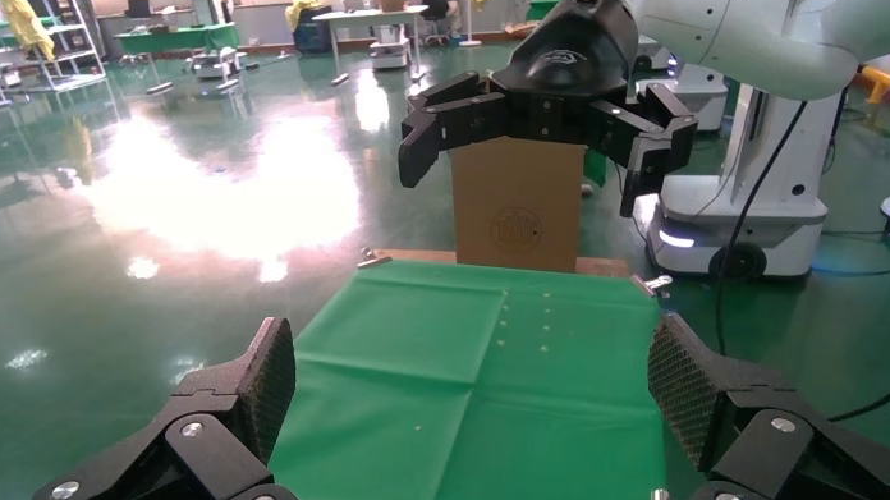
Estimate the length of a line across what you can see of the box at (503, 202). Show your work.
True size ≈ 35.8 cm
Endpoints: (453, 198), (579, 208)
Size in the image = √((579 - 453)² + (208 - 198)²) = 126 px
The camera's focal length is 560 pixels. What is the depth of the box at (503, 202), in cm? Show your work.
Distance from the camera = focal length × true size / size in the image = 560 × 35.8 / 126 = 159.1 cm
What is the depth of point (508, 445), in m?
0.72
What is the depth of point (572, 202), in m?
1.56
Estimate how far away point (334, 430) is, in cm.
74.4
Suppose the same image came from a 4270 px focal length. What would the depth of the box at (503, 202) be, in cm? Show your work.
Distance from the camera = focal length × true size / size in the image = 4270 × 35.8 / 126 = 1213.2 cm
